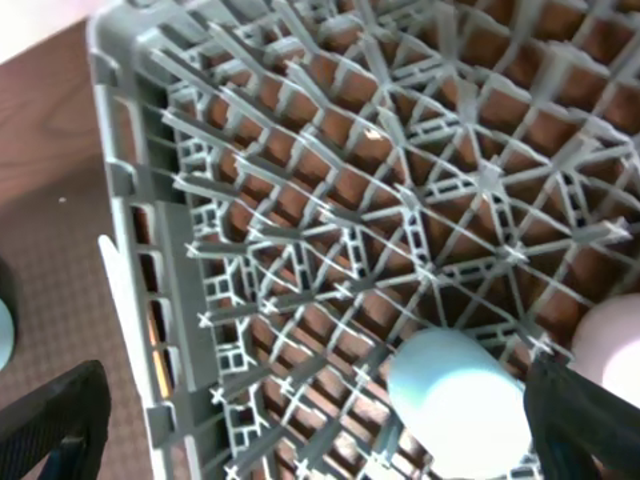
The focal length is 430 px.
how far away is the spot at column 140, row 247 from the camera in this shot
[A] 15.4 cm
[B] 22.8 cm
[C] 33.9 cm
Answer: C
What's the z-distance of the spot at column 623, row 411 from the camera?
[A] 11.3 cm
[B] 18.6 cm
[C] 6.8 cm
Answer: C
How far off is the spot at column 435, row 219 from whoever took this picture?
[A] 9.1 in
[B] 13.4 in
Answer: B
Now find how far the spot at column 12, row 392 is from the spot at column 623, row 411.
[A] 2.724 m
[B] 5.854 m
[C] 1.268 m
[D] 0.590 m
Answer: D
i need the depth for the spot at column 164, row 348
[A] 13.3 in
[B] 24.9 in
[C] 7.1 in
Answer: A
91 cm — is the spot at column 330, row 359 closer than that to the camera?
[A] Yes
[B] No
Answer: A
